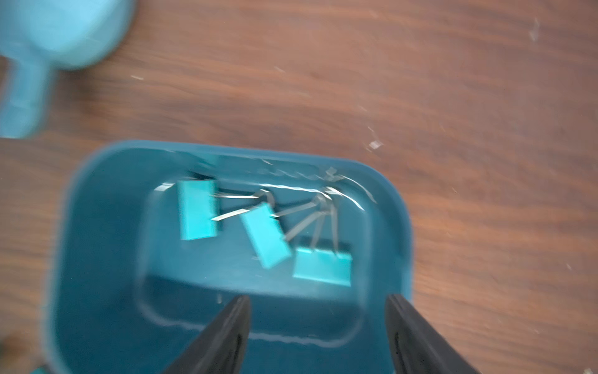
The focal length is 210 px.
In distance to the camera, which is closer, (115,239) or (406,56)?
(115,239)

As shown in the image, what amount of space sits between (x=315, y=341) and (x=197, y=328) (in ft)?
0.371

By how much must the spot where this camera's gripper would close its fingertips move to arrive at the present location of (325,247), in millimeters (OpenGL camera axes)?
(18, -4, -112)

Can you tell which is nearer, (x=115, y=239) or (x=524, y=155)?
(x=115, y=239)

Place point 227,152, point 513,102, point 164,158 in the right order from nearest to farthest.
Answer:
point 227,152 → point 164,158 → point 513,102

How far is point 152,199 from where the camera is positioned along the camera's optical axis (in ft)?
0.696

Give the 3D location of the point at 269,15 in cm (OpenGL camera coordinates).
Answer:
(-3.8, 18.3, -23.9)

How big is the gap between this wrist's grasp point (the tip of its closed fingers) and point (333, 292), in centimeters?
11.9

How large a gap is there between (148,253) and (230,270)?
8.4 cm

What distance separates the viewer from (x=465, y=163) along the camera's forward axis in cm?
21.7

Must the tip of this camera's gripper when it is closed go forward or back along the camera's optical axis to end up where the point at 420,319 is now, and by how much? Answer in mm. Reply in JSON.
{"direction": "back", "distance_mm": 20}

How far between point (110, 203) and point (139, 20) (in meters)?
0.205

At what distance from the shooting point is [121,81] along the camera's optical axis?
233mm

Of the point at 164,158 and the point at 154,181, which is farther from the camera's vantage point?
the point at 154,181

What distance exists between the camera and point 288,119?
22.6 cm

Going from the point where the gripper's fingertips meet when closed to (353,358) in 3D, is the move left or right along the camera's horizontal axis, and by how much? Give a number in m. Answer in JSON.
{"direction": "right", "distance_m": 0.040}

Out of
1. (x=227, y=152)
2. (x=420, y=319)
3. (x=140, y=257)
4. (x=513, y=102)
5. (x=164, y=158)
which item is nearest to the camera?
(x=420, y=319)

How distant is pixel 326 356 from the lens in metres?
0.192

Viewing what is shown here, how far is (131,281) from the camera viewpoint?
19.8cm

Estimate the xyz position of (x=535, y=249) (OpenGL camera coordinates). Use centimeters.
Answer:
(23.1, -5.7, -20.7)

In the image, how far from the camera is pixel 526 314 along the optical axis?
0.660 feet

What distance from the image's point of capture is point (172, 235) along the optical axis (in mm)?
211

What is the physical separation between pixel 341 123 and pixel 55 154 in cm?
30.8

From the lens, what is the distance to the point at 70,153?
0.225m

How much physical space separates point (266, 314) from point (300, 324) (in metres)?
0.034

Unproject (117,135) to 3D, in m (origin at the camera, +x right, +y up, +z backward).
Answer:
(-0.200, 0.052, -0.226)

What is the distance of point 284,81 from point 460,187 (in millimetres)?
212
